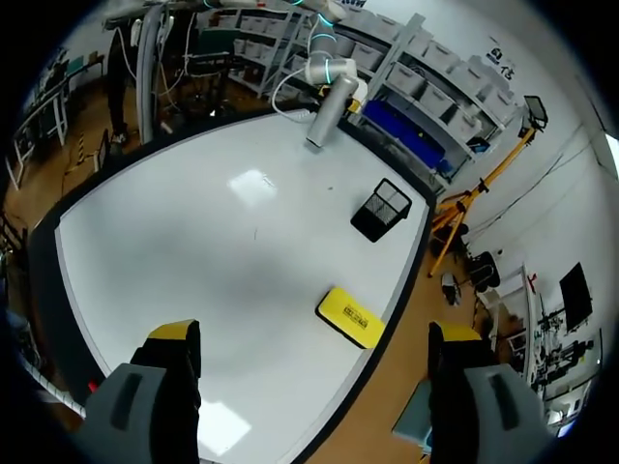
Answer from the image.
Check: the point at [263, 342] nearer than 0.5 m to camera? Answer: Yes.
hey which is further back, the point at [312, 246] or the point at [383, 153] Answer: point at [383, 153]
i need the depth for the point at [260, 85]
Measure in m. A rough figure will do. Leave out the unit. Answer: 2.20
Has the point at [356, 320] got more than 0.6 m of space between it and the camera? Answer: No.
